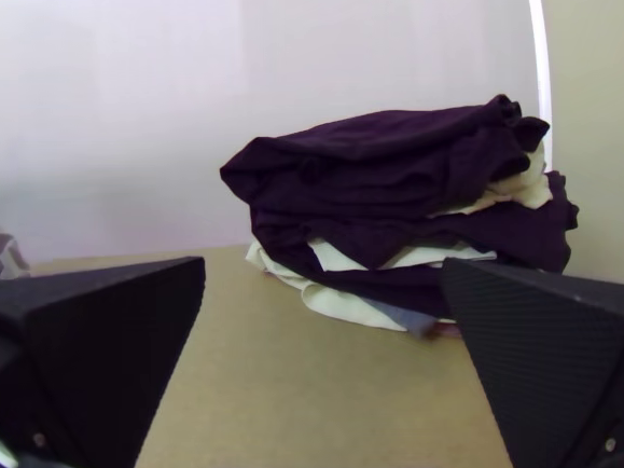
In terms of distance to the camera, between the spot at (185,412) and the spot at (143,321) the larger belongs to the spot at (185,412).
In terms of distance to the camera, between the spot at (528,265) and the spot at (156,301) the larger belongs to the spot at (528,265).
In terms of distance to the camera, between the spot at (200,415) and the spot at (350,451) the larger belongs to the spot at (200,415).
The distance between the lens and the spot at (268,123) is 606mm.
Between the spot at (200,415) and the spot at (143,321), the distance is 215mm.
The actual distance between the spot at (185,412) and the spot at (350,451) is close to 126mm.
